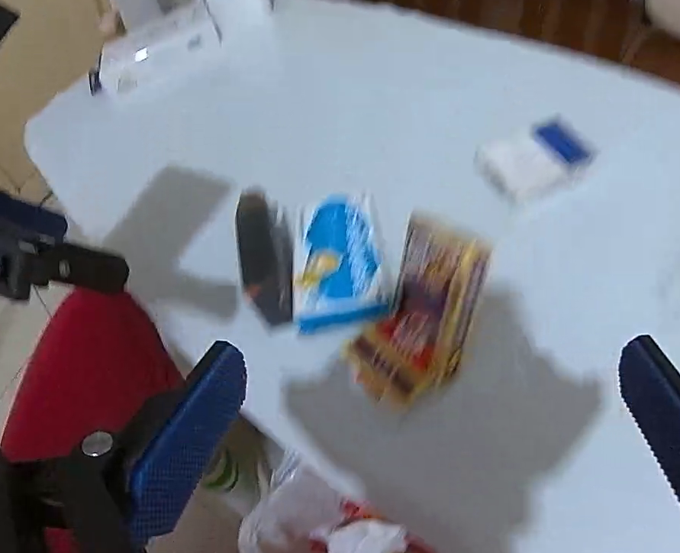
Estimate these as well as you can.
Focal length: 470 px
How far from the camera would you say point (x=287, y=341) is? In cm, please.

32.3 centimetres

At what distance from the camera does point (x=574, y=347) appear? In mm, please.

267 millimetres

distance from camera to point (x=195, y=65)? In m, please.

0.584 metres

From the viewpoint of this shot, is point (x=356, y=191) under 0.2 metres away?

No

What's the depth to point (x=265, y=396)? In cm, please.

30.6 centimetres

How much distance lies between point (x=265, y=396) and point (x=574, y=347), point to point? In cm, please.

20.2 centimetres

